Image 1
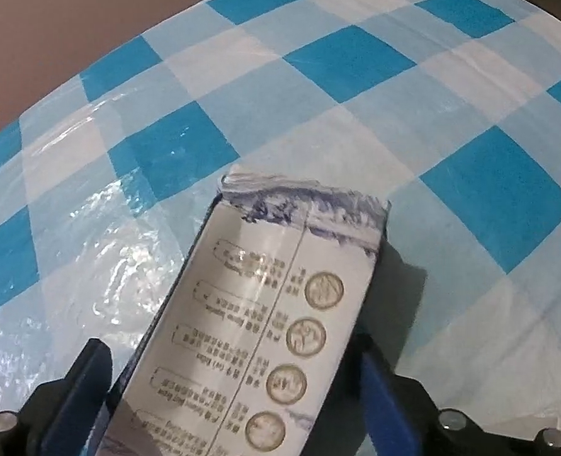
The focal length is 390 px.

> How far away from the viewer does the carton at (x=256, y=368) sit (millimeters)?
97 mm
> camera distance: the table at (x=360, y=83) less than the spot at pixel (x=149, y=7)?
yes
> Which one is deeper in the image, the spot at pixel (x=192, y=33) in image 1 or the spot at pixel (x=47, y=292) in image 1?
the spot at pixel (x=192, y=33) in image 1
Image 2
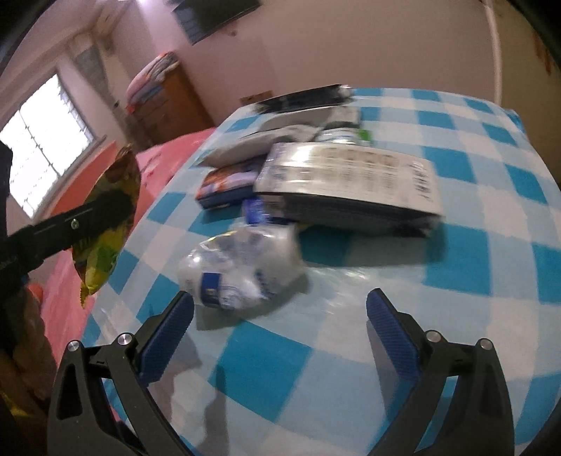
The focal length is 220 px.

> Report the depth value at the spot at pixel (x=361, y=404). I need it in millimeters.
86 mm
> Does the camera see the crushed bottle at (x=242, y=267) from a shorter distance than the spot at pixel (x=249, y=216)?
yes
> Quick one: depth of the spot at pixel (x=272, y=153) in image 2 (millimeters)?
164 mm
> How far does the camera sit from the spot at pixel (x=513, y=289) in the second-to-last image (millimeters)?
127 mm
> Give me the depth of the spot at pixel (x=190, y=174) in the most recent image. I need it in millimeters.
314 mm
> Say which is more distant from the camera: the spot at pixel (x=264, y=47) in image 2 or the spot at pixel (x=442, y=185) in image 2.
the spot at pixel (x=264, y=47) in image 2
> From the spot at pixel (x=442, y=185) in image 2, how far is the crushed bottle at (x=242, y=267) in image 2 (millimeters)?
185 mm
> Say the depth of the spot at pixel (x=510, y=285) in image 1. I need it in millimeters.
128 mm
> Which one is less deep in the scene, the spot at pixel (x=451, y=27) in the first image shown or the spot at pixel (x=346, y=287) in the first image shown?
the spot at pixel (x=346, y=287) in the first image shown
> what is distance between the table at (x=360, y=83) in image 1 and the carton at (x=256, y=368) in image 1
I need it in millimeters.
156 mm
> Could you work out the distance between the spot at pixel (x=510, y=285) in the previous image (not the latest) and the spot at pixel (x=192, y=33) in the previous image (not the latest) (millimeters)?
249 mm
